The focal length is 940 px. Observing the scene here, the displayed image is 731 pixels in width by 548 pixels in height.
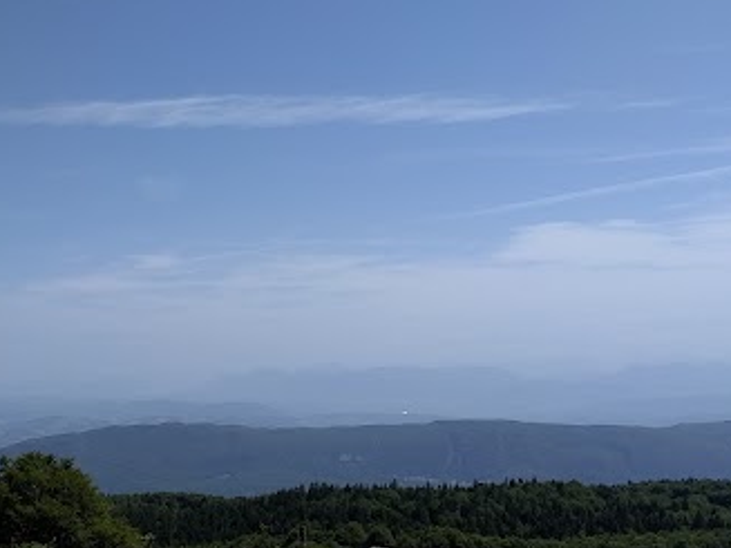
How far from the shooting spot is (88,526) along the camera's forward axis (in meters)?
42.0

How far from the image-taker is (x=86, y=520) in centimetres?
4271

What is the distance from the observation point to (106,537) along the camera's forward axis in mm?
41756

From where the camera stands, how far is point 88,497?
145ft

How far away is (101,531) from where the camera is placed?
41.9 m

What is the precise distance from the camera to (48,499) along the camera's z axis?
138 feet
